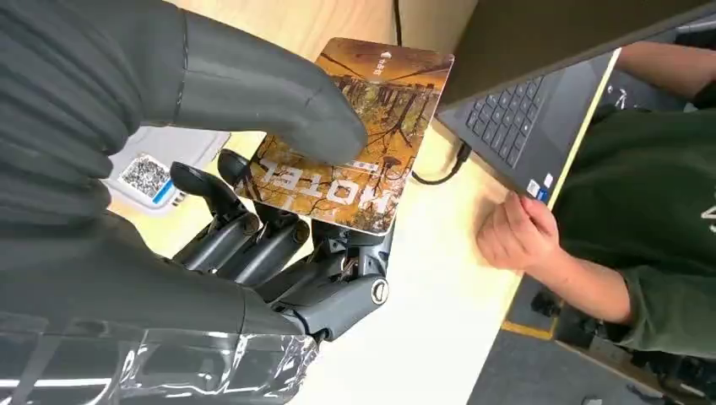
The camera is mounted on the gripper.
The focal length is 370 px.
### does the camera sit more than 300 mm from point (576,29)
no

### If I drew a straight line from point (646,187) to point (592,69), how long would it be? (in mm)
about 250 mm

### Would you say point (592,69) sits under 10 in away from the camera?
no

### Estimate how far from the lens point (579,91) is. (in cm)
about 47.2 cm

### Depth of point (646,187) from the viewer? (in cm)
about 59.4 cm

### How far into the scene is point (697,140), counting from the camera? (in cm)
about 57.8 cm

